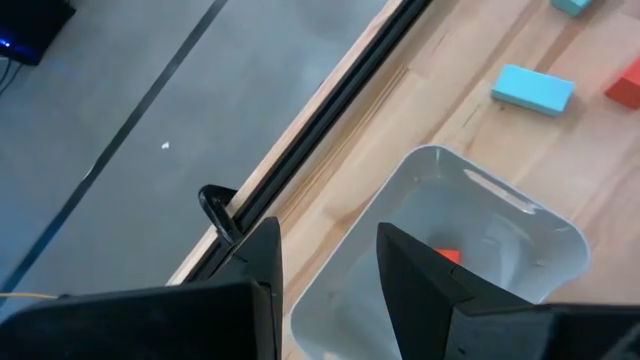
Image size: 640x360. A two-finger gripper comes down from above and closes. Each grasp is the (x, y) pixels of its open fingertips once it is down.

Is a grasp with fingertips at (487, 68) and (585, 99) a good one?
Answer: Yes

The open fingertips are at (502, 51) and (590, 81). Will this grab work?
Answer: No

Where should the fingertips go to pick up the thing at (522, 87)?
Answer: [[516, 116], [540, 68]]

